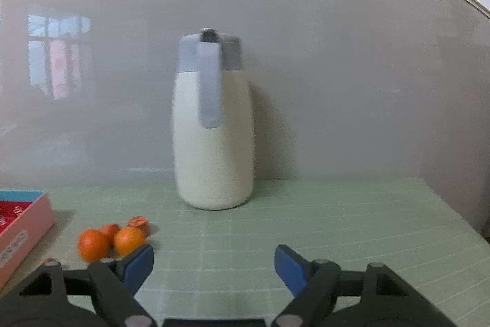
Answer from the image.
Tell me how far it is between the white jug at (212,120) and the orange at (128,239). I need it in centimeters. Number only.
Answer: 16.9
the depth at the orange at (128,239) (centimeters)? Number only.
Answer: 28.5
How wide is the white jug from the gripper's point of view (centimeters)? Number only.
Answer: 12.0
